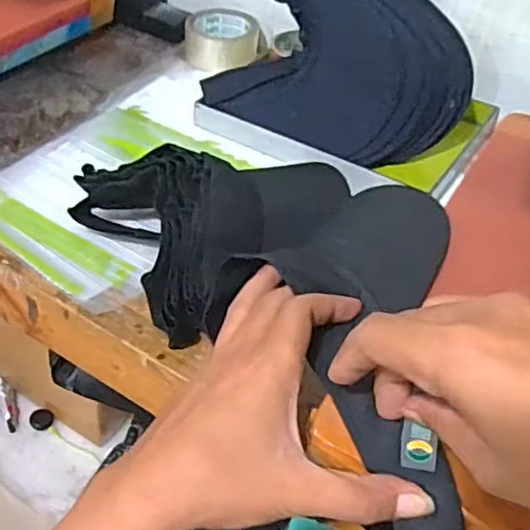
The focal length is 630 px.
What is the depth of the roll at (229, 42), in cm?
87.2
